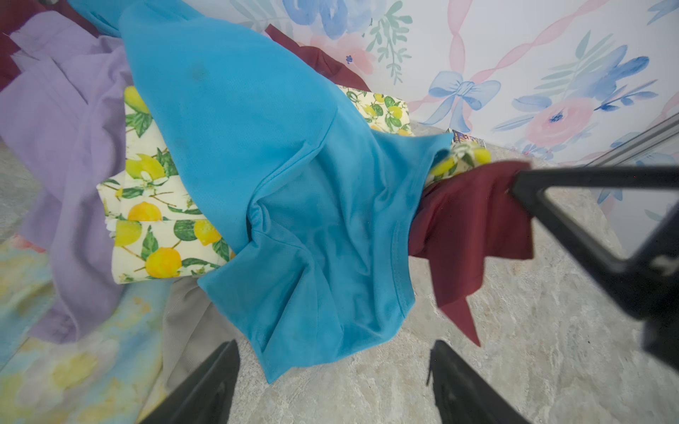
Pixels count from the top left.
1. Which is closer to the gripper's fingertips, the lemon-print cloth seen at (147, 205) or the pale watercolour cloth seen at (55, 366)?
The lemon-print cloth
